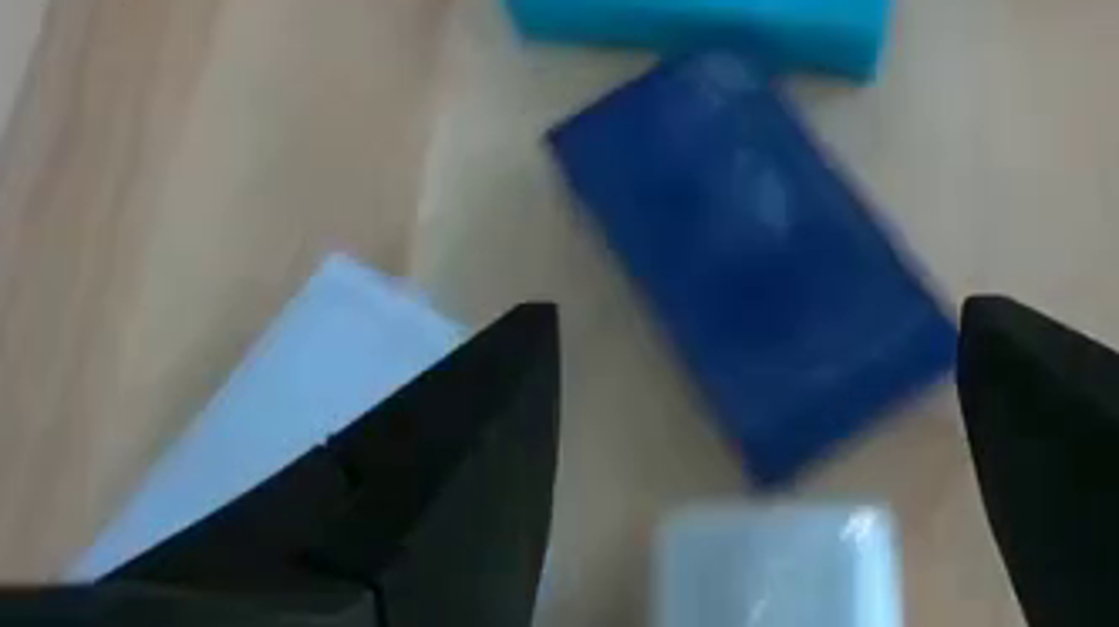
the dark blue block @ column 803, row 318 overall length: 6 cm
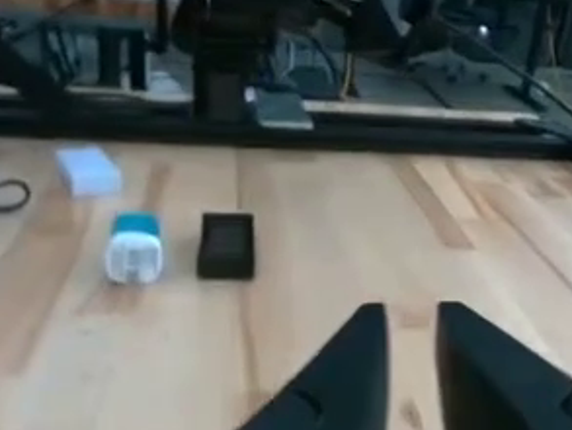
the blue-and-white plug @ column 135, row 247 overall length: 4 cm
